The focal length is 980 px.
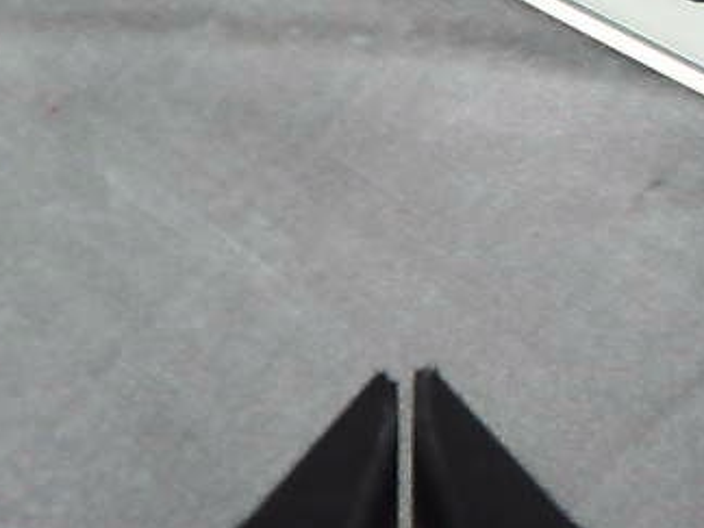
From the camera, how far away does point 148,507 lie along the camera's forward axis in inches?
13.70

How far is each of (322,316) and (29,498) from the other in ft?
0.388

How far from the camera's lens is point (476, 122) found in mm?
376

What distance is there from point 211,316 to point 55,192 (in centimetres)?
8.7

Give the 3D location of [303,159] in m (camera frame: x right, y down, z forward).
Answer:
(-0.019, -0.041, 0.383)

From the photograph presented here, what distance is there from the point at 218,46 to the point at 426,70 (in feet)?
0.294

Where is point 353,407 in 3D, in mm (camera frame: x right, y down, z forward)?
(0, 16, 113)

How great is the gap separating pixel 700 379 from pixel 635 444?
0.031m

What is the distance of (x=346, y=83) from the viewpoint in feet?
1.283

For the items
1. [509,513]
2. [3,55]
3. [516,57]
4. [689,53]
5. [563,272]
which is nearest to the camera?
[509,513]

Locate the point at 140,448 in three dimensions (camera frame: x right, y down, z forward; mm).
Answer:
(-74, 64, 356)

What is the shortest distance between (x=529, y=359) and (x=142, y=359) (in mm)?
140

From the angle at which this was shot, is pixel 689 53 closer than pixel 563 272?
Yes

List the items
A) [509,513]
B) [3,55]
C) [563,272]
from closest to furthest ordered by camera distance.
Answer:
[509,513]
[563,272]
[3,55]

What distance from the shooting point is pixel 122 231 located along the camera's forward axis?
38.6cm

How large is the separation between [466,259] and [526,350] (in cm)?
4.0

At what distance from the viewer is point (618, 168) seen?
35.9 cm

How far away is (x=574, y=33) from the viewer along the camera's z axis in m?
0.381

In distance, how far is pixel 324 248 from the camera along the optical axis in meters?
0.369

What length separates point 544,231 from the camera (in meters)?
0.356

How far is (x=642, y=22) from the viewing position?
32.9cm

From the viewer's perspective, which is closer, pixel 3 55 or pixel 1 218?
pixel 1 218

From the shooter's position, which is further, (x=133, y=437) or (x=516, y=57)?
(x=516, y=57)
